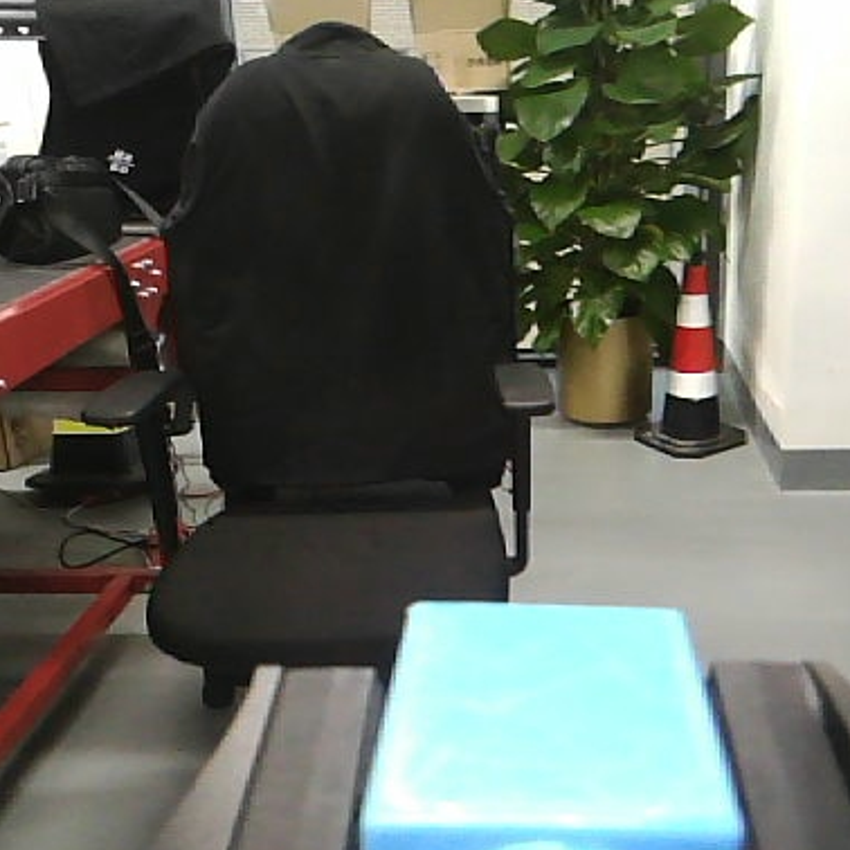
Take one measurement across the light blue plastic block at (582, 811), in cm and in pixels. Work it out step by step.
True span ≈ 2.8 cm
Opposite edges: (363, 811), (738, 811)
Span in the image = 738 - 363 = 375 px
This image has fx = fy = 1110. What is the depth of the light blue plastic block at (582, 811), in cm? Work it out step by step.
Distance from the camera = focal length × true span / span in the image = 1110 × 2.8 / 375 = 8.3 cm
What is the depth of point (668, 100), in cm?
274.4
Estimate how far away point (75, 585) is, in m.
2.129
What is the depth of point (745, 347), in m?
3.079
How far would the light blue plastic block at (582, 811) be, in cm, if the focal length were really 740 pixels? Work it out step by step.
Distance from the camera = focal length × true span / span in the image = 740 × 2.8 / 375 = 5.5 cm
